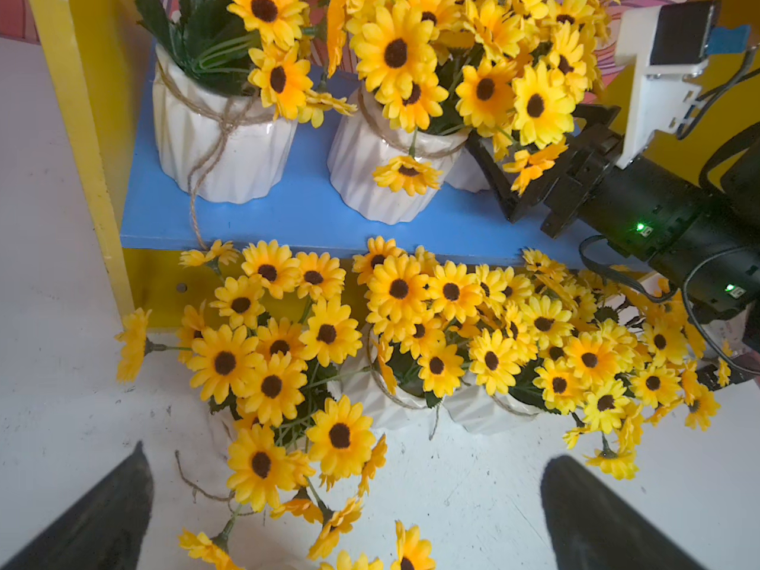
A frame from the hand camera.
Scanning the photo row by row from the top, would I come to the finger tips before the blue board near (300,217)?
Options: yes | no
no
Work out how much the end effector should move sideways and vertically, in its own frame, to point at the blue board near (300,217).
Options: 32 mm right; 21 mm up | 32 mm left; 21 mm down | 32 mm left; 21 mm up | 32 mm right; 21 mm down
32 mm left; 21 mm down
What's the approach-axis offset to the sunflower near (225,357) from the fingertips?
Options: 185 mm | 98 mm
98 mm
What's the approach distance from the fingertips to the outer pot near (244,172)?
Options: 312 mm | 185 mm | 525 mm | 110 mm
185 mm
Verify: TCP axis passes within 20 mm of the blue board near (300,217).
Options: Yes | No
No
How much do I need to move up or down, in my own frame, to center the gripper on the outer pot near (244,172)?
16 mm up
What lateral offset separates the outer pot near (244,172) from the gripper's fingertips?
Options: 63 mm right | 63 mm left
63 mm left
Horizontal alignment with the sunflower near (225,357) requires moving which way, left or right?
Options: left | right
left
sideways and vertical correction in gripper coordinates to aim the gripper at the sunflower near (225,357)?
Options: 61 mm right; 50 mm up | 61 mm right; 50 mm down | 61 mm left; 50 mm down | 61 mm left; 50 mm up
61 mm left; 50 mm down
